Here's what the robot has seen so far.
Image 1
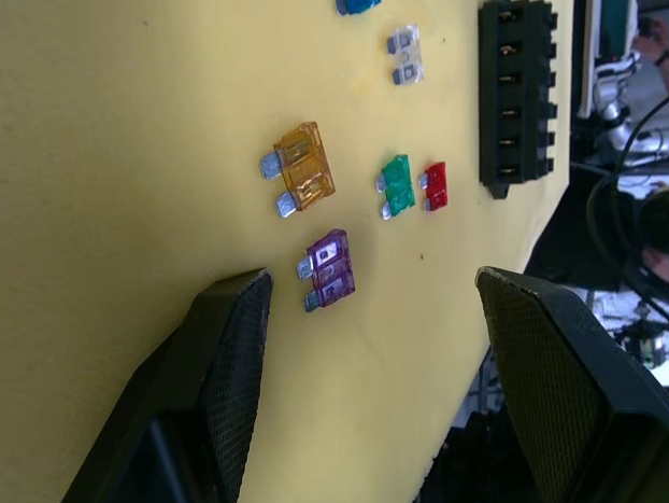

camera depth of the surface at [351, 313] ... 123 mm.
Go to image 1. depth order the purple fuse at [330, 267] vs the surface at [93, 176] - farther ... The purple fuse at [330, 267].
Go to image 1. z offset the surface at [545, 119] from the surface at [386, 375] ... 72 mm.
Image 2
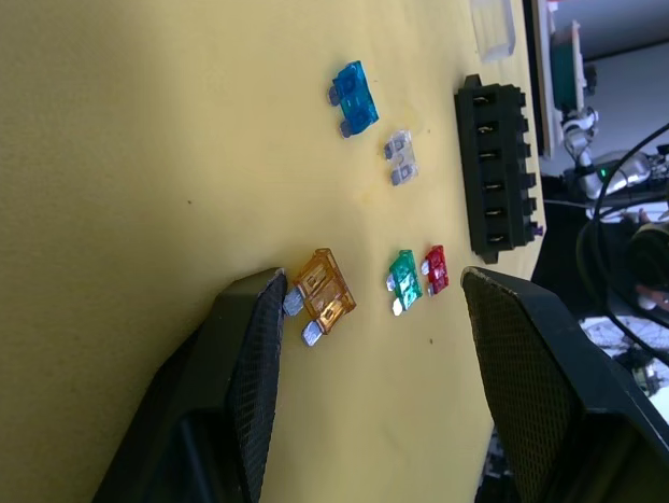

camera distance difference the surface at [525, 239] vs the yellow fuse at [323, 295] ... 127 mm.
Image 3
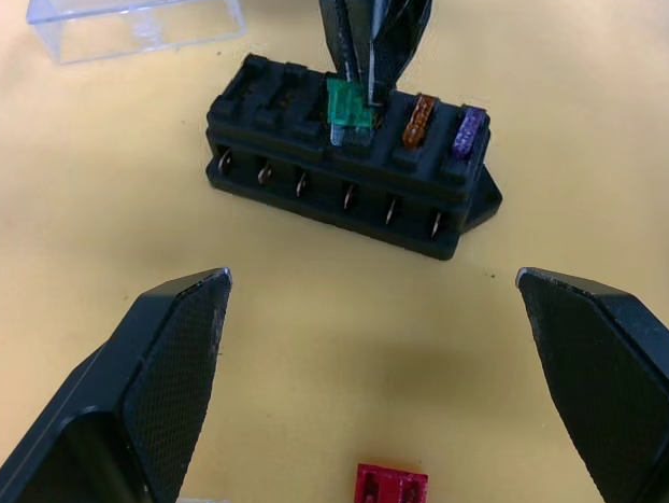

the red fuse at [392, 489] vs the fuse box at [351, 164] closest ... The red fuse.
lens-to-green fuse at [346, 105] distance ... 124 mm.
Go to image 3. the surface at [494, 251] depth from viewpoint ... 144 mm.
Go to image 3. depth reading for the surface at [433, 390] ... 120 mm.
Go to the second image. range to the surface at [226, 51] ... 86 mm.
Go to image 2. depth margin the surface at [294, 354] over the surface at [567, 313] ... 29 mm.
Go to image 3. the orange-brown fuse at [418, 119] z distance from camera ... 129 mm.
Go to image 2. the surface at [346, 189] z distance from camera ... 122 mm.
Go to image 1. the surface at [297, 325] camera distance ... 104 mm.
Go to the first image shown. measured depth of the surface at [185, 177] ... 78 mm.
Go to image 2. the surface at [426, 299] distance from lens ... 170 mm.
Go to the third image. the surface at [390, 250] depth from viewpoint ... 147 mm.
